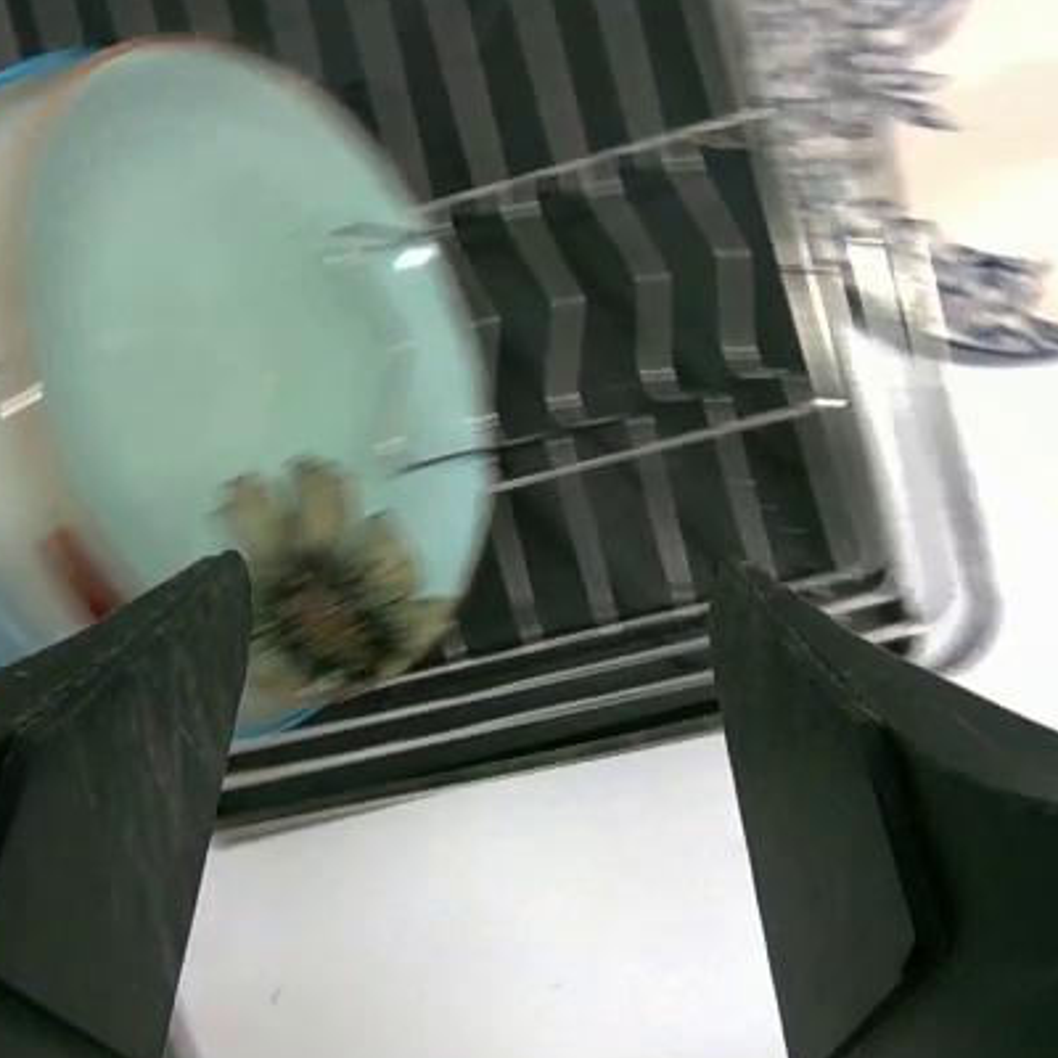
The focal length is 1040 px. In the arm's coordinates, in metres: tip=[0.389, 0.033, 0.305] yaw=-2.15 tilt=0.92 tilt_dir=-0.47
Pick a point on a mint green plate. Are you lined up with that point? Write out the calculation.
Mint green plate: pixel (244, 310)
Spot straight below the gripper: (598, 529)
Gap right in the picture ≈ -0.098 m
Gap up in the picture ≈ 0.069 m
Picture right, in the arm's axes = (cos(yaw), sin(yaw)) = (cos(-2.15), sin(-2.15)) = (-0.547, -0.837)
Picture up, in the arm's axes = (-sin(yaw), cos(yaw)) = (0.837, -0.547)
Move = gap right × picture right + gap up × picture up = -0.098 × (-0.547, -0.837) + 0.069 × (0.837, -0.547) = (0.111, 0.044) m
New position = tip + move = (0.389, 0.033) + (0.111, 0.044) = (0.500, 0.077) m
Length of the move = √(0.111² + 0.044²) = 0.119 m
Lined up (within 0.02 m)? 0.119 ≥ 0.02, so no
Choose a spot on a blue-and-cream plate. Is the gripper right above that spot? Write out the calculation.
Blue-and-cream plate: pixel (1051, 43)
Spot straight below the gripper: (598, 529)
Gap right in the picture ≈ 0.178 m
Gap up in the picture ≈ 0.188 m
Picture right, in the arm's axes = (cos(yaw), sin(yaw)) = (cos(-2.15), sin(-2.15)) = (-0.547, -0.837)
Picture up, in the arm's axes = (-sin(yaw), cos(yaw)) = (0.837, -0.547)
Move = gap right × picture right + gap up × picture up = 0.178 × (-0.547, -0.837) + 0.188 × (0.837, -0.547) = (0.060, -0.252) m
New position = tip + move = (0.389, 0.033) + (0.060, -0.252) = (0.449, -0.219) m
Length of the move = √(0.060² + (-0.252)²) = 0.259 m
Lined up (within 0.02 m)? 0.259 ≥ 0.02, so no
